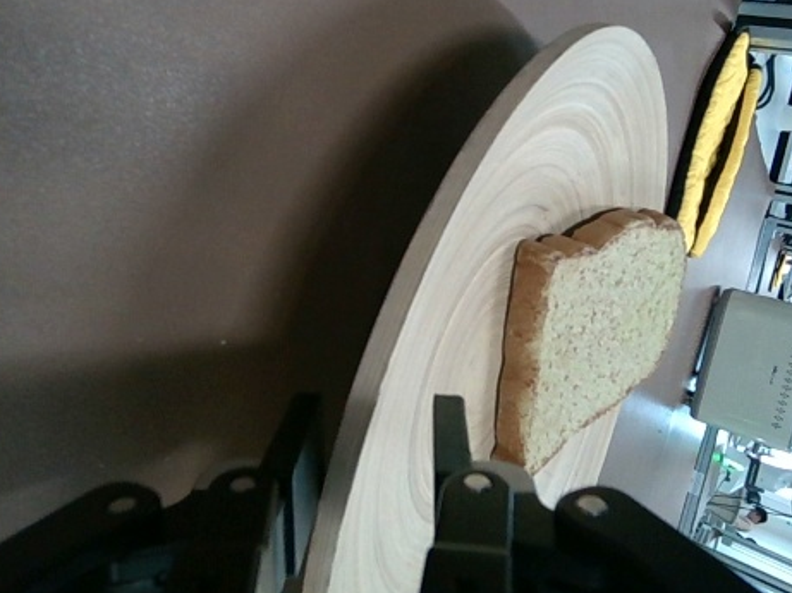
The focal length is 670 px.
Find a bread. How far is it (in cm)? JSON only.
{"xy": [597, 330], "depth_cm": 32.2}
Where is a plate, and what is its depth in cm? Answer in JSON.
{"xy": [554, 183], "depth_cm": 28.5}
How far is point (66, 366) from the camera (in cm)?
13.7
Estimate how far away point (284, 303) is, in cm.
19.1
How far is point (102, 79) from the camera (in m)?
0.13
